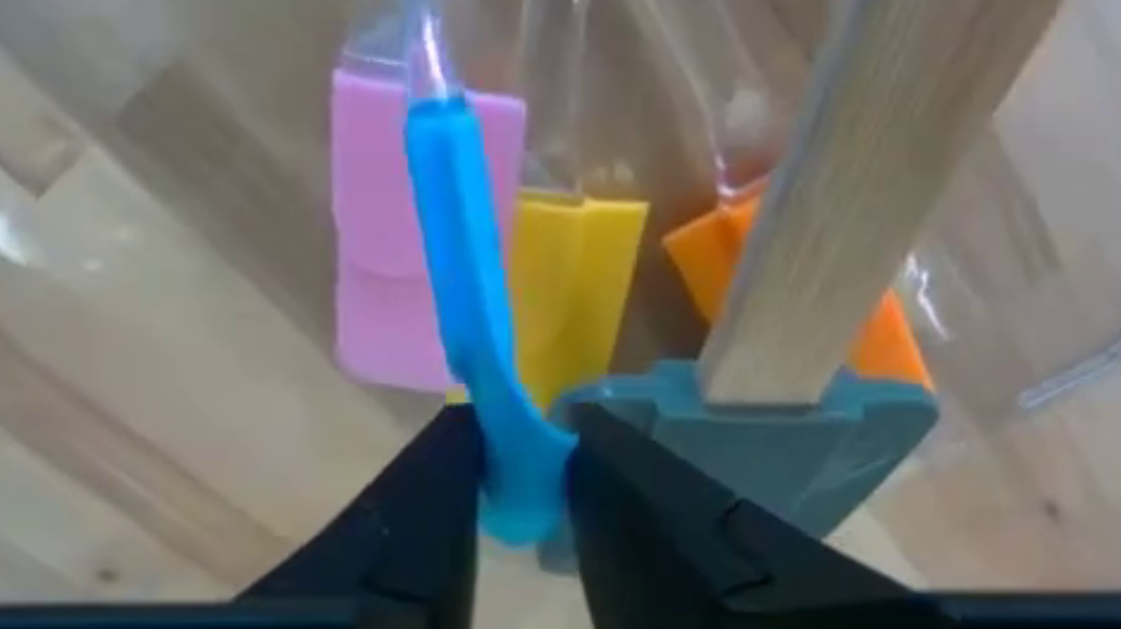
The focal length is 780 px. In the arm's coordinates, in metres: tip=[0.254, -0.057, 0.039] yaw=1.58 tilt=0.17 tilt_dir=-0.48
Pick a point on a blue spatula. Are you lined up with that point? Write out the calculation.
Blue spatula: pixel (463, 246)
Where the gripper would land: (537, 443)
Gap right in the picture ≈ -0.011 m
Gap up in the picture ≈ 0.030 m
Picture right, in the arm's axes = (cos(yaw), sin(yaw)) = (cos(1.58), sin(1.58)) = (-0.009, 1.000)
Picture up, in the arm's axes = (-sin(yaw), cos(yaw)) = (-1.000, -0.009)
Move = gap right * picture right + gap up * picture up = -0.011 * (-0.009, 1.000) + 0.030 * (-1.000, -0.009) = (-0.030, -0.011) m
Goal = tip + move = (0.254, -0.057) + (-0.030, -0.011) = (0.224, -0.068) m
Length of the move = sqrt((-0.030)^2 + (-0.011)^2) = 0.032 m
Lined up (within 0.02 m)? 0.032 >= 0.02, so no
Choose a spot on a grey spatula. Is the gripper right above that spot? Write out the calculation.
Grey spatula: pixel (750, 434)
Where the gripper would land: (537, 443)
Gap right in the picture ≈ 0.031 m
Gap up in the picture ≈ -0.003 m
Picture right, in the arm's axes = (cos(yaw), sin(yaw)) = (cos(1.58), sin(1.58)) = (-0.009, 1.000)
Picture up, in the arm's axes = (-sin(yaw), cos(yaw)) = (-1.000, -0.009)
Move = gap right * picture right + gap up * picture up = 0.031 * (-0.009, 1.000) + (-0.003) * (-1.000, -0.009) = (0.003, 0.031) m
Goal = tip + move = (0.254, -0.057) + (0.003, 0.031) = (0.257, -0.026) m
Length of the move = sqrt(0.003^2 + 0.031^2) = 0.031 m
Lined up (within 0.02 m)? 0.031 >= 0.02, so no
